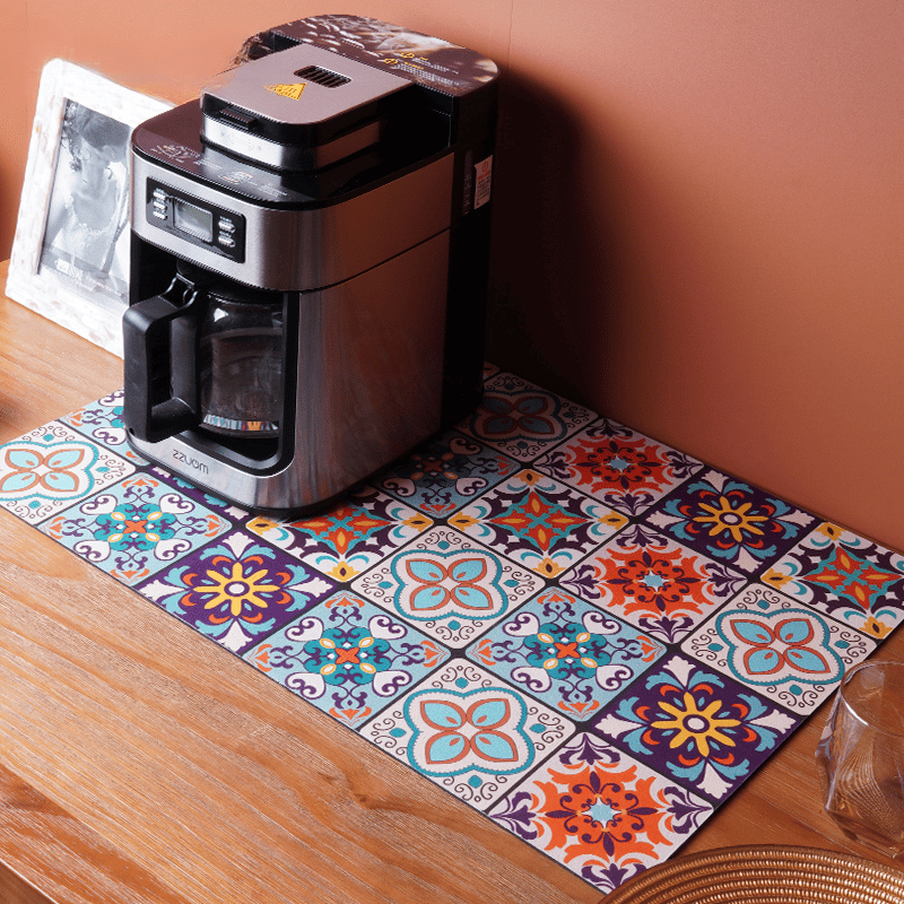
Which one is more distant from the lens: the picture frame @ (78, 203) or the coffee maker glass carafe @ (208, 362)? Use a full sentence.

Of the picture frame @ (78, 203) and the coffee maker glass carafe @ (208, 362), the one sitting further away is the picture frame.

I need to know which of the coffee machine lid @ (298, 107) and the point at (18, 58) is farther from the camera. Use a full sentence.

Looking at the coffee machine lid @ (298, 107) and the point at (18, 58), the one further back is the point at (18, 58).

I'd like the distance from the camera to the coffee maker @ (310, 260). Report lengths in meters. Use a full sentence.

The coffee maker @ (310, 260) is at a depth of 1.58m.

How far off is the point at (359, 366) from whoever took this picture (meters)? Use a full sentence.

Measured from the camera, the point at (359, 366) is 1.67m away.

